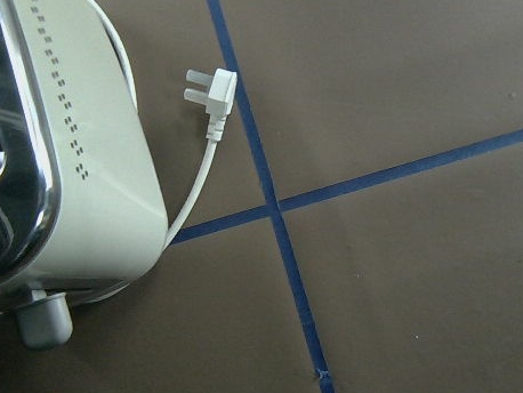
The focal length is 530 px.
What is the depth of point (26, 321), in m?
0.274
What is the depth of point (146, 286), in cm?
41.6
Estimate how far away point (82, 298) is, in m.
0.380
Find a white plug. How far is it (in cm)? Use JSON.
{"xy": [217, 101], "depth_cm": 39.9}
